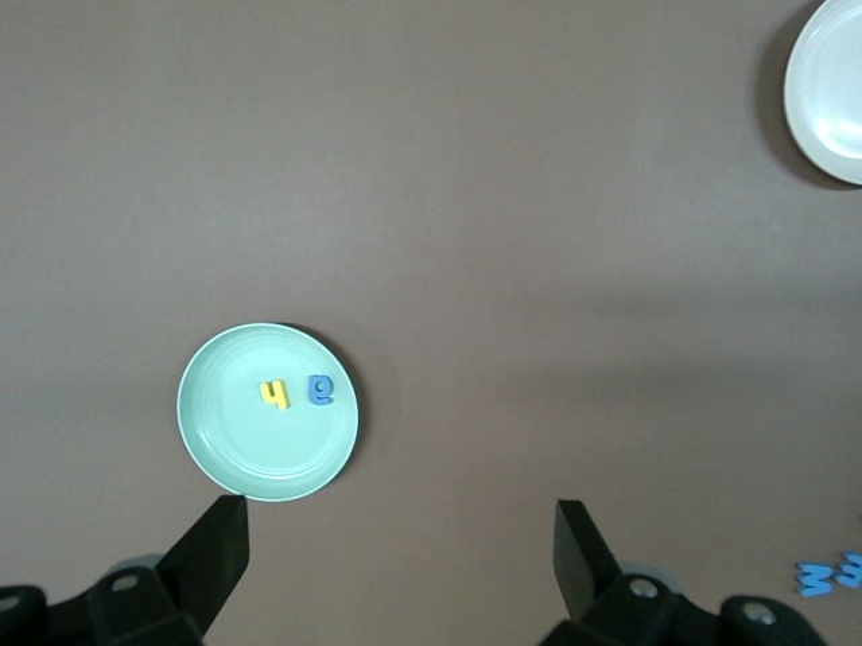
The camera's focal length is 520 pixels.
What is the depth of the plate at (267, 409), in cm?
56.5
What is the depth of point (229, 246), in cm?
56.7
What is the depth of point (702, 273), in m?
0.55
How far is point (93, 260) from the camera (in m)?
0.57
